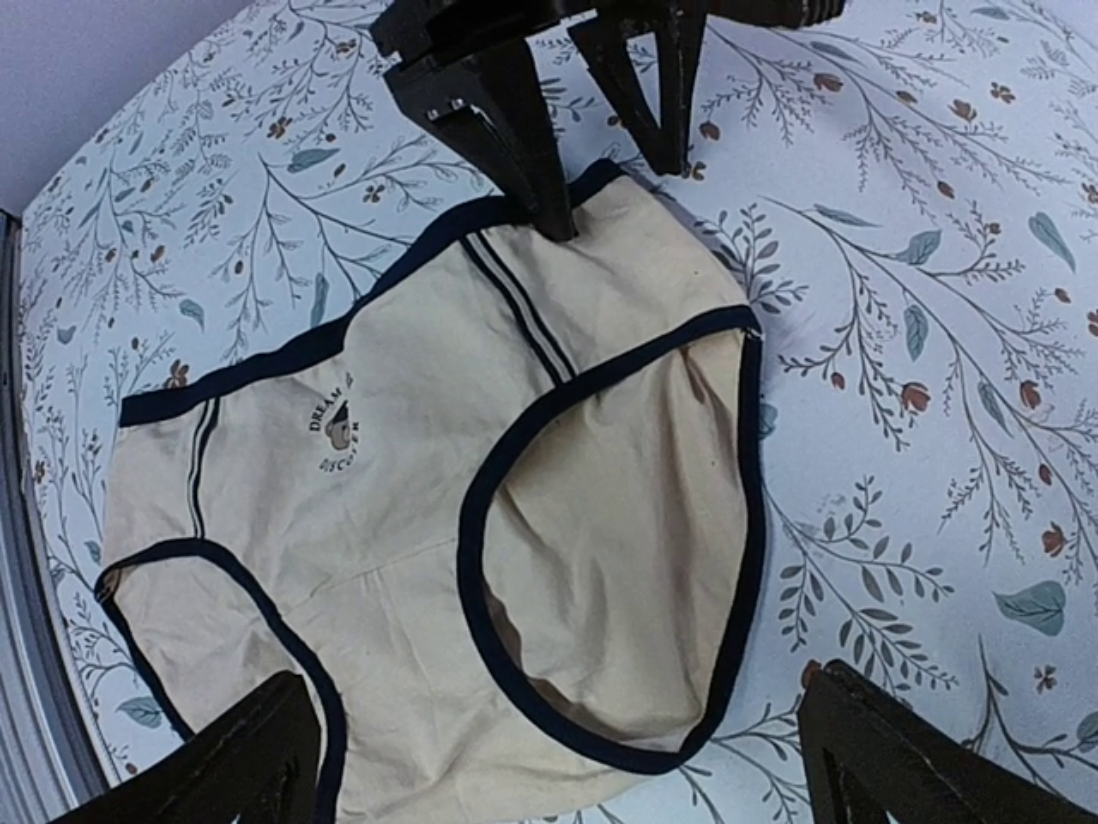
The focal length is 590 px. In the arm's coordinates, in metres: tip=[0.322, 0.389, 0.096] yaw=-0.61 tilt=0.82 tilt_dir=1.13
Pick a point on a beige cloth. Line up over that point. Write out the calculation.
Beige cloth: at (517, 407)
Where the gripper would land: (607, 668)
Error right in the image ≈ -0.025 m
Error up in the image ≈ 0.084 m
Image right, in the arm's axes = (cos(yaw), sin(yaw)) = (cos(-0.61), sin(-0.61)) = (0.820, -0.573)
Image up, in the arm's axes = (-sin(yaw), cos(yaw)) = (0.573, 0.820)
Move = error right * image right + error up * image up = -0.025 * (0.820, -0.573) + 0.084 * (0.573, 0.820) = (0.028, 0.083) m
Target = tip + move = (0.322, 0.389) + (0.028, 0.083) = (0.350, 0.472) m
Length of the move = sqrt(0.028^2 + 0.083^2) = 0.088 m
Lined up before moving (within 0.02 m)? 0.088 >= 0.02, so no
